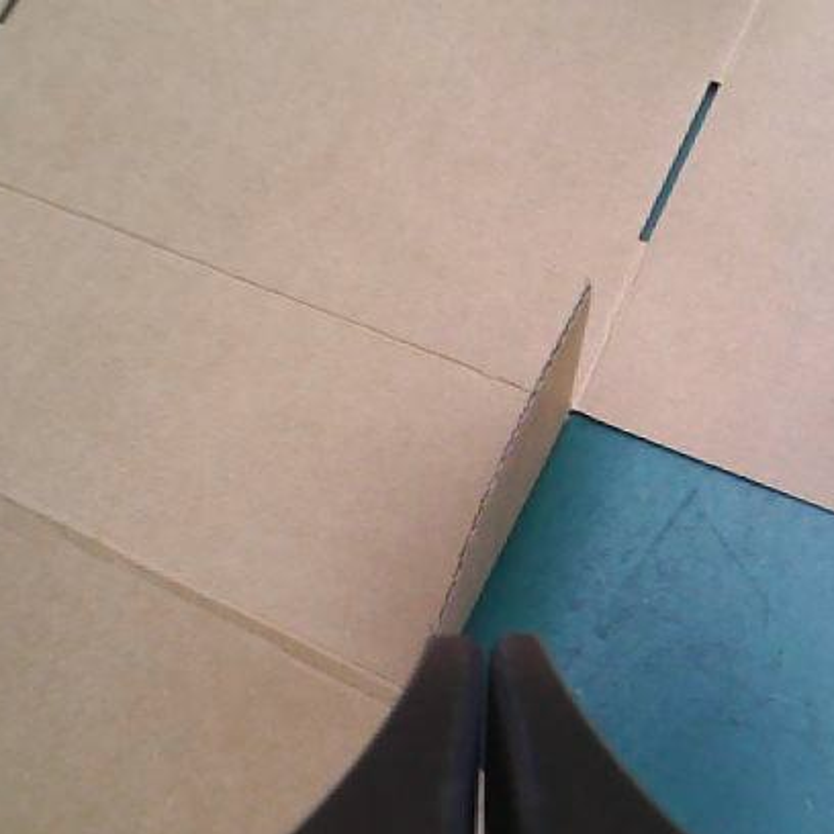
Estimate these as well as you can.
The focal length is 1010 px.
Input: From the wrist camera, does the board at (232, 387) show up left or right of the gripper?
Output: left
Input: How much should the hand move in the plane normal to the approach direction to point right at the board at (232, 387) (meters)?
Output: left: 0.084 m / down: 0.031 m
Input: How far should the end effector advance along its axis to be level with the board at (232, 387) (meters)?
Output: 0.226 m
